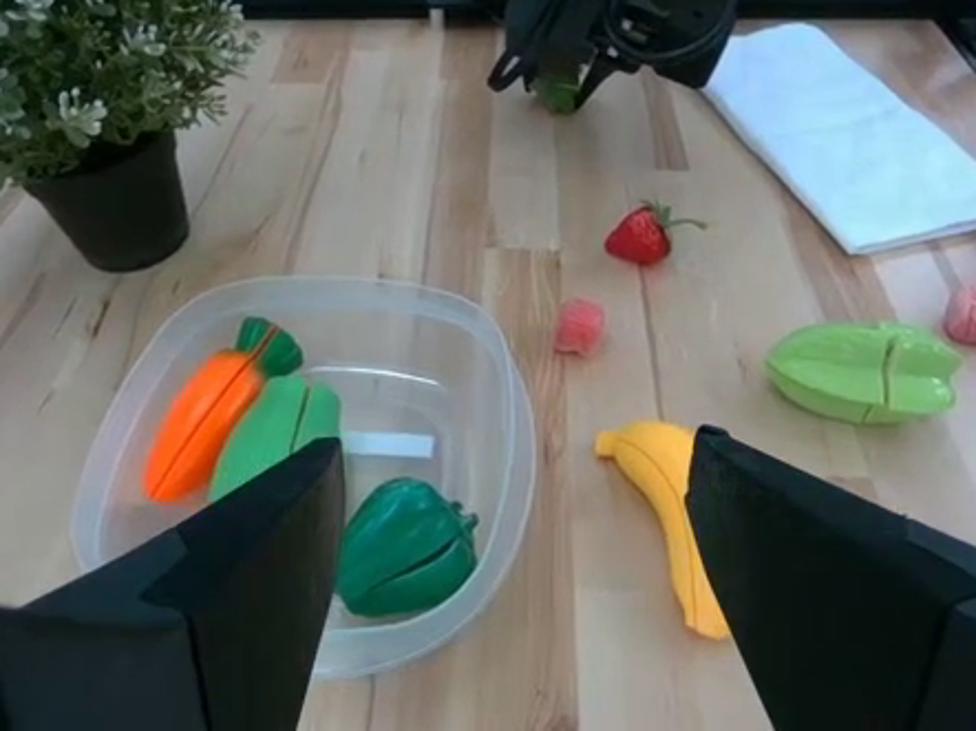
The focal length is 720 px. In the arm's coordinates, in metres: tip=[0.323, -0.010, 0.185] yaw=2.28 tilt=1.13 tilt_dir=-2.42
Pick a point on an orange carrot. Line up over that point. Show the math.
Orange carrot: at (202, 414)
Going straight down, the gripper lands: below the image
Error right in the image: about -0.115 m
Error up in the image: about 0.127 m
Image right, in the arm's axes = (cos(yaw), sin(yaw)) = (cos(2.28), sin(2.28)) = (-0.651, 0.759)
Image up, in the arm's axes = (-sin(yaw), cos(yaw)) = (-0.759, -0.651)
Move = error right * image right + error up * image up = -0.115 * (-0.651, 0.759) + 0.127 * (-0.759, -0.651) = (-0.022, -0.170) m
New position = tip + move = (0.323, -0.010) + (-0.022, -0.170) = (0.301, -0.180) m
Length of the move = sqrt((-0.022)^2 + (-0.170)^2) = 0.171 m
Lined up already (within 0.02 m)? 0.171 >= 0.02, so no
